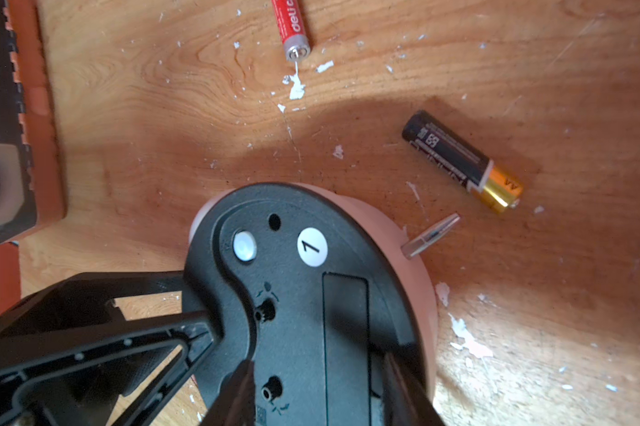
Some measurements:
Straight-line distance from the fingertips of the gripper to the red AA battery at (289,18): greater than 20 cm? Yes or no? No
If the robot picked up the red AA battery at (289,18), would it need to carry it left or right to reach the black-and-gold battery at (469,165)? Right
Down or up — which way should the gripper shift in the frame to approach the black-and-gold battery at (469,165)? Up
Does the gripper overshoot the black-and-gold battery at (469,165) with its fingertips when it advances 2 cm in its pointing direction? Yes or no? No
